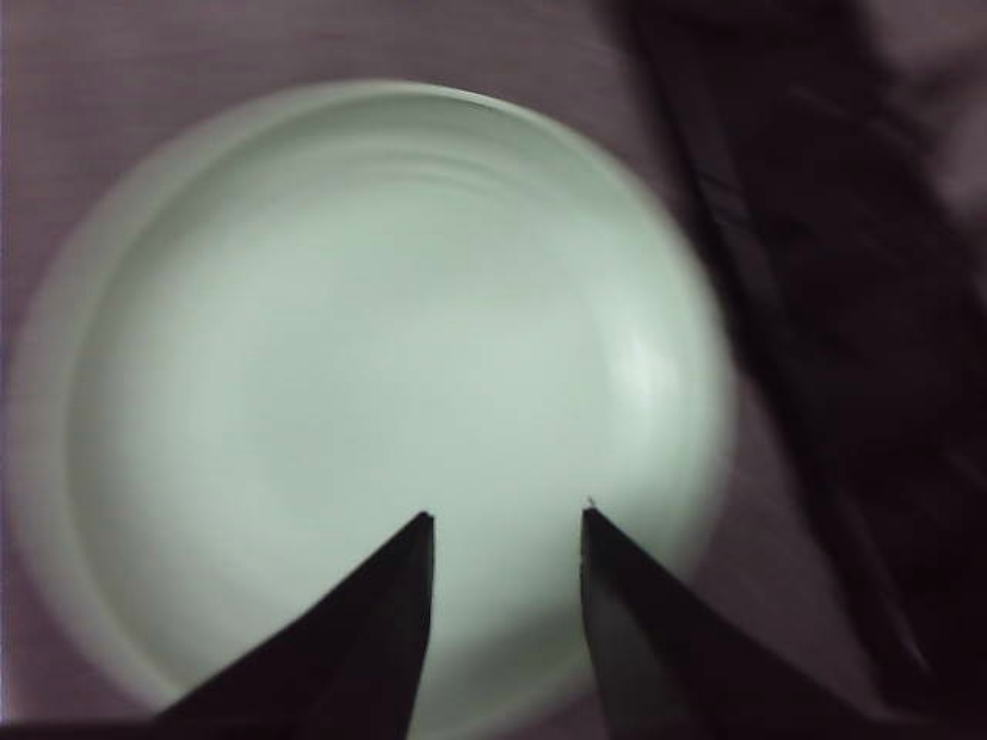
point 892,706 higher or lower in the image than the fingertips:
lower
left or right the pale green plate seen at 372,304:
left
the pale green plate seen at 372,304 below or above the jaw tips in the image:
above
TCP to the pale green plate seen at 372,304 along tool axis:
12.9 cm
